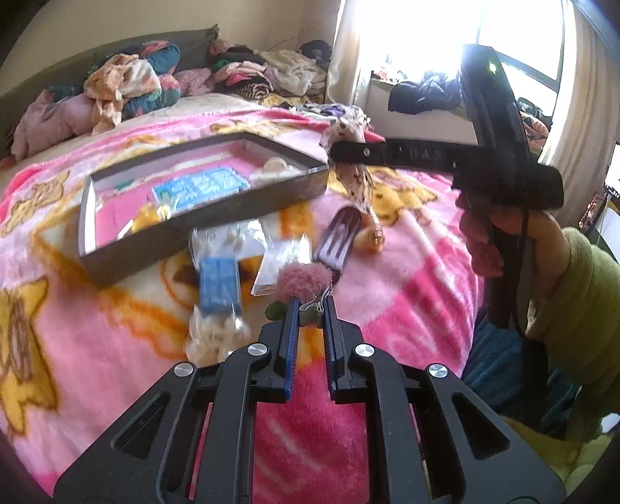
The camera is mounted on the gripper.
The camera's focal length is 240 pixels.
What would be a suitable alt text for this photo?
A black gripper reaches over small accessories and a shallow box on a bed with a colorful blanket, while a hand holds another black device at the right.
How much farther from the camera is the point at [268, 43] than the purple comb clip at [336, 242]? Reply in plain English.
The point at [268, 43] is 1.443 meters farther back.
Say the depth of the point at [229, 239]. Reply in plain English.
It's about 0.206 meters away.
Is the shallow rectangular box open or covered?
It is open at the top, with its contents showing.
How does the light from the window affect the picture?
The bright daylight overexposes the window area, washing it out to white.
